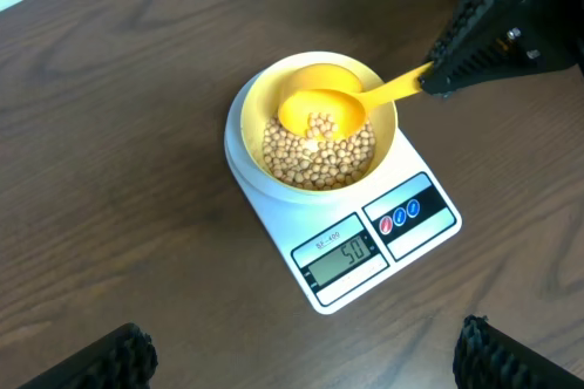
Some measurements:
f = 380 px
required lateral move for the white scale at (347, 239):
right
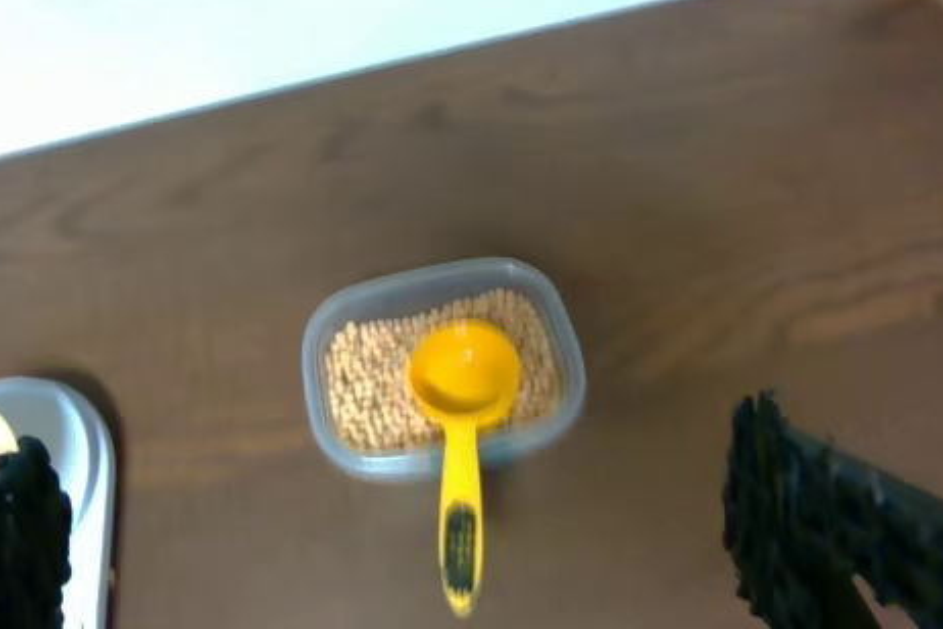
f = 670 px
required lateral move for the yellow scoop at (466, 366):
right
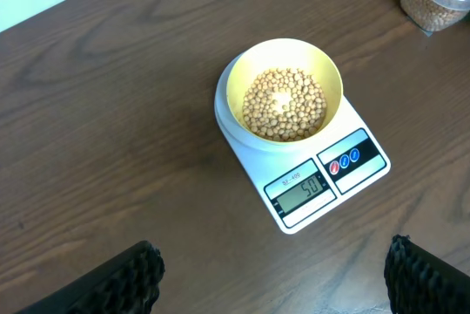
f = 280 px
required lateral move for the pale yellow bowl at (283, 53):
right
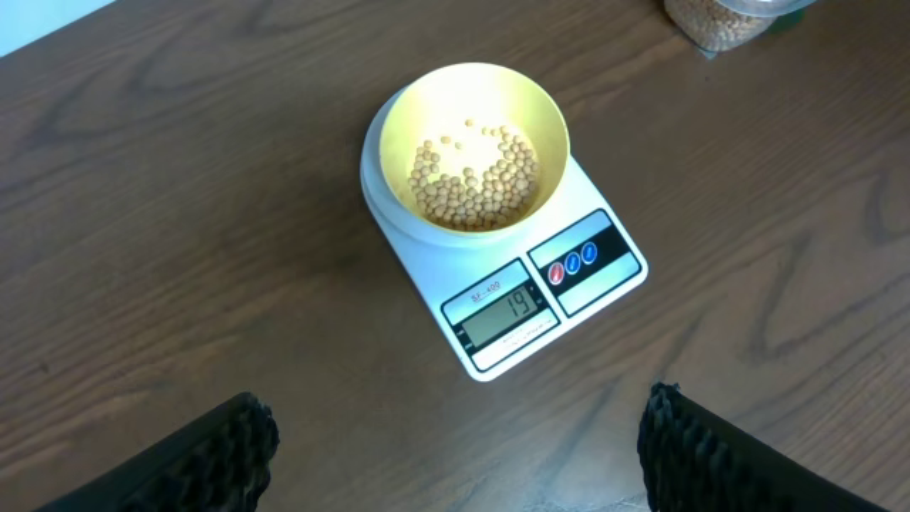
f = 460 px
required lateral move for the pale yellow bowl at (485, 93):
right
